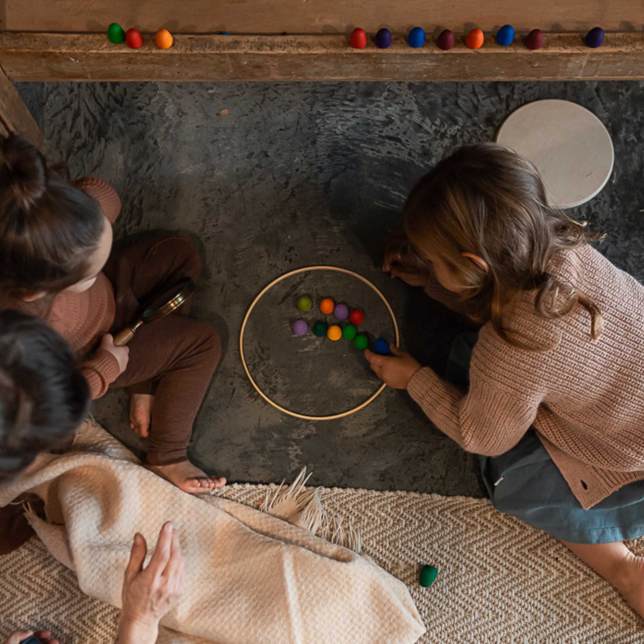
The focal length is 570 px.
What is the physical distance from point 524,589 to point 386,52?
1.07 m

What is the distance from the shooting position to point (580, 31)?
1.08 meters

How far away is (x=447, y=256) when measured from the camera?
2.75 ft

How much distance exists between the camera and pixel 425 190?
85 centimetres

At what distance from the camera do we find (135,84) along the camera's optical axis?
120 centimetres

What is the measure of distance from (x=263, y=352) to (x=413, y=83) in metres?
0.64

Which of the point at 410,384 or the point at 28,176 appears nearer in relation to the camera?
the point at 28,176

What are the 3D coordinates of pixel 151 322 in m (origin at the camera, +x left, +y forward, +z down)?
(0.32, 1.07, 0.00)

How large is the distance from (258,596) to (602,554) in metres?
0.65

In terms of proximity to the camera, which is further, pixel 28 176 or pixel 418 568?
pixel 418 568

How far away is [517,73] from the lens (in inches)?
45.6

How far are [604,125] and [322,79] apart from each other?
593 mm

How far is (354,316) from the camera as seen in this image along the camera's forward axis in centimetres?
114

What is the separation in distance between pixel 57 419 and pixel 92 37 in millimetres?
753

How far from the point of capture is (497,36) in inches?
41.5

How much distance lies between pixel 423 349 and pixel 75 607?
84cm

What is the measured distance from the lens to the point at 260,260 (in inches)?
46.2

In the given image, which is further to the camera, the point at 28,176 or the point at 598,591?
the point at 598,591

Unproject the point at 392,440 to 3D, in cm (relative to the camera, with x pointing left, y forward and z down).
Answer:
(-14, 115, 24)

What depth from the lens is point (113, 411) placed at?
1161mm

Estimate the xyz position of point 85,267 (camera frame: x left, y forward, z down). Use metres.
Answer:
(0.33, 0.80, -0.08)
